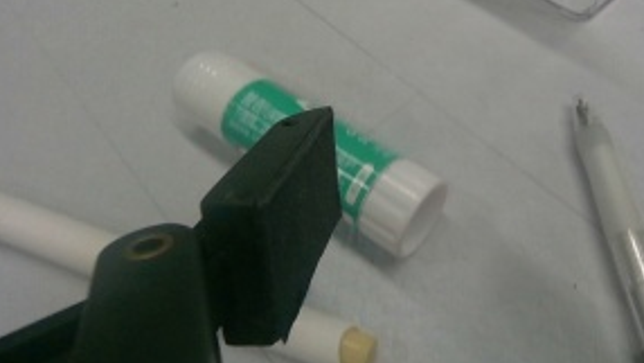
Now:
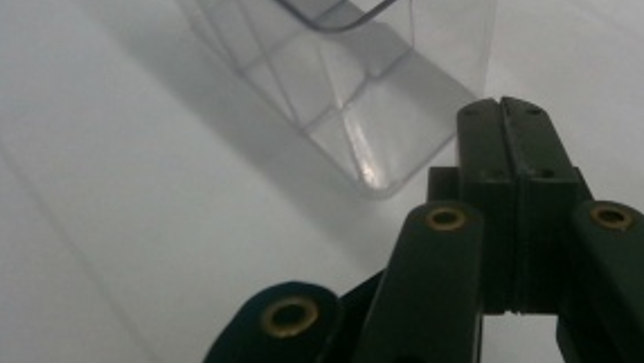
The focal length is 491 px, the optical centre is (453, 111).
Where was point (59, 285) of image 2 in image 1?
out of view
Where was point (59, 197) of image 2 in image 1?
out of view
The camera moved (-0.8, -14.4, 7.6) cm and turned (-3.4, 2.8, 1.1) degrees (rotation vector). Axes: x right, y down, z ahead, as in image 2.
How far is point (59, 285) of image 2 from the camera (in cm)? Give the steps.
Match in image 1: out of view, so can't triangulate
Estimated depth ≈ 15.6 cm
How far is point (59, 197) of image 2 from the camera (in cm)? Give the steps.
Match in image 1: out of view, so can't triangulate
Estimated depth ≈ 17.2 cm
